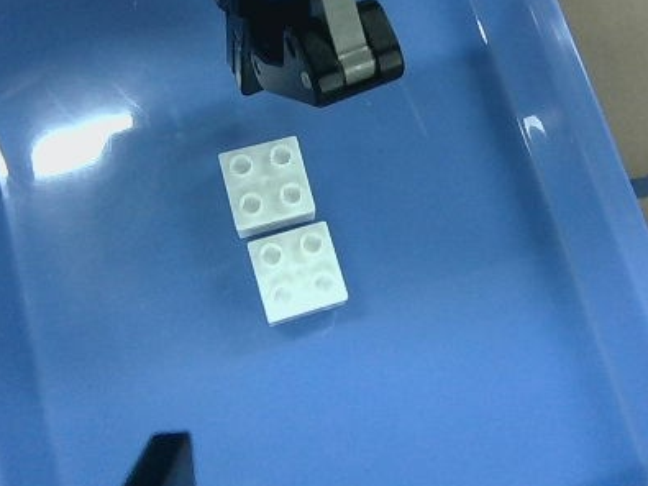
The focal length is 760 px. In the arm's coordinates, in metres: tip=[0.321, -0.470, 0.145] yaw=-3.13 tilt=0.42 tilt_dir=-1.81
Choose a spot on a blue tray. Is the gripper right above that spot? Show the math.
Blue tray: at (468, 414)
Where the gripper would land: (358, 424)
Offset right in the picture ≈ 0.045 m
Offset up in the picture ≈ 0.002 m
Picture right, in the arm's axes = (cos(yaw), sin(yaw)) = (cos(-3.13), sin(-3.13)) = (-1.000, -0.012)
Picture up, in the arm's axes = (-sin(yaw), cos(yaw)) = (0.012, -1.000)
Move = offset right × picture right + offset up × picture up = 0.045 × (-1.000, -0.012) + 0.002 × (0.012, -1.000) = (-0.045, -0.003) m
New position = tip + move = (0.321, -0.470) + (-0.045, -0.003) = (0.276, -0.473) m
Length of the move = √((-0.045)² + (-0.003)²) = 0.045 m
Lined up (within 0.02 m)? 0.045 ≥ 0.02, so no
